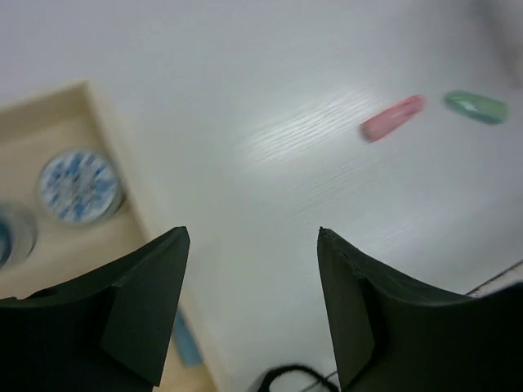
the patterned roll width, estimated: 63 mm
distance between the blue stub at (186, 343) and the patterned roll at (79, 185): 192 mm
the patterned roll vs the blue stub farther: the blue stub
